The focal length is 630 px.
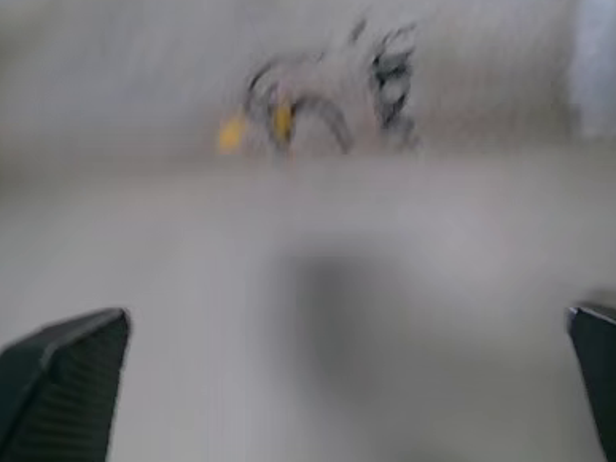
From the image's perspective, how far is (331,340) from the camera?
0.405 feet

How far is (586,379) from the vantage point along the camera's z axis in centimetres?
9.4

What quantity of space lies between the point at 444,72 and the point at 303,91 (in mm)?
35

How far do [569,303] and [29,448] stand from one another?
83 mm

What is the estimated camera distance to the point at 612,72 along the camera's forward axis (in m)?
0.111

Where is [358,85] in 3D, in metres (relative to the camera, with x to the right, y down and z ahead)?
(0.011, -0.031, 0.140)

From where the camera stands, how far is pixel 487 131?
120 millimetres

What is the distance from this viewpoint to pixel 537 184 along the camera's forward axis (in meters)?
0.113

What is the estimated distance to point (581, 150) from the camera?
11.0 centimetres

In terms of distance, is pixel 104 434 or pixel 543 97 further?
pixel 543 97

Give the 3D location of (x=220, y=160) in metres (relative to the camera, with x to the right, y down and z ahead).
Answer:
(-0.022, -0.017, 0.156)

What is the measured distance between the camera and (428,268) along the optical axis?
0.390ft

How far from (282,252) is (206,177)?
0.032m

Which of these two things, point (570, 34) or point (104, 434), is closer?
point (104, 434)

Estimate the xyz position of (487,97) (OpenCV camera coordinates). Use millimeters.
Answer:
(34, -25, 121)

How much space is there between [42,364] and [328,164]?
84 millimetres

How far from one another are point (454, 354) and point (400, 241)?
26 mm

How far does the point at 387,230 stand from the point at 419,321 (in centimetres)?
2.0

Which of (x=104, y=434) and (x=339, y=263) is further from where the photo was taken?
(x=339, y=263)

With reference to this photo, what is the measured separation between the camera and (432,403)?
109mm

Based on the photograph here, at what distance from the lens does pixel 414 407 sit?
0.110 metres
